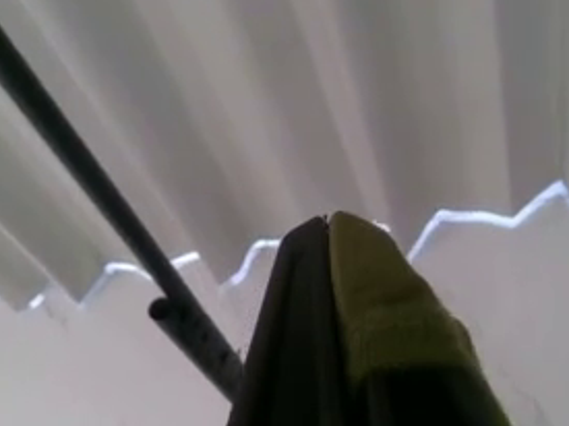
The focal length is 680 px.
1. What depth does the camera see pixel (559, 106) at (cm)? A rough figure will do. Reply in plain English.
The distance from the camera to pixel (559, 106) is 125 centimetres.
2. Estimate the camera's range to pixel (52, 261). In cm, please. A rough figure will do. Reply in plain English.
The range from the camera to pixel (52, 261) is 159 centimetres.
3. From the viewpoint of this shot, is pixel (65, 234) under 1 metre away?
No.
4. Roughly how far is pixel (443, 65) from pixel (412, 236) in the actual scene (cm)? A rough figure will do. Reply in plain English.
The 3D distance between pixel (443, 65) and pixel (412, 236) comes to 42 centimetres.
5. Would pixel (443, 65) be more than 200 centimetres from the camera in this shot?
No.
